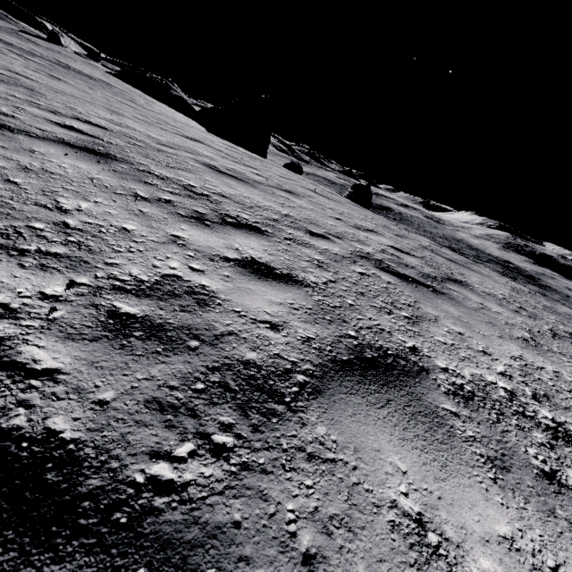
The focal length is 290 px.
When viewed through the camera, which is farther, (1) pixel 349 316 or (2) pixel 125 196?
(2) pixel 125 196

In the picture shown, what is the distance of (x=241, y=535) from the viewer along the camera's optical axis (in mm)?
800

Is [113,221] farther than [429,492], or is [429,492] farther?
[113,221]

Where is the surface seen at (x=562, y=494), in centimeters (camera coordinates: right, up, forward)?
(136, -103, 141)

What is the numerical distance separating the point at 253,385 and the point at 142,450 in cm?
50

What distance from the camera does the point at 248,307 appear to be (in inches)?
72.1

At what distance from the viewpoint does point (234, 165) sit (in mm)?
7281

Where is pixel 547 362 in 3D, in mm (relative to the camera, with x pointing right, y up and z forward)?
(2787, -815, 3049)

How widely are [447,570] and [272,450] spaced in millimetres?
661

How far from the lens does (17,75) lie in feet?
21.9

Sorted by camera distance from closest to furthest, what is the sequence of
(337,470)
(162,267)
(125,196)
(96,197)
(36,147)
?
(337,470)
(162,267)
(96,197)
(125,196)
(36,147)

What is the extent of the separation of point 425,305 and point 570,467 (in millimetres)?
1783

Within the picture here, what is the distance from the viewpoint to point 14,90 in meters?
5.05

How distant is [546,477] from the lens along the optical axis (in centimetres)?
147

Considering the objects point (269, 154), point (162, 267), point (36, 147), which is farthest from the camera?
point (269, 154)

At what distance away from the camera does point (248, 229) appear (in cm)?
321

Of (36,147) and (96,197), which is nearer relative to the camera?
(96,197)

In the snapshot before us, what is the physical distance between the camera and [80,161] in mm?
3100

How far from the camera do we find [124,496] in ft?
2.55

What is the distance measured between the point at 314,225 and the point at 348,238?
62 centimetres

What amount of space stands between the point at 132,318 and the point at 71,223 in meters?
1.05

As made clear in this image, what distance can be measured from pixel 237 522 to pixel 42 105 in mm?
6849

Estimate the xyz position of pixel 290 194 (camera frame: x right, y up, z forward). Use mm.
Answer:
(115, 2142, 6688)
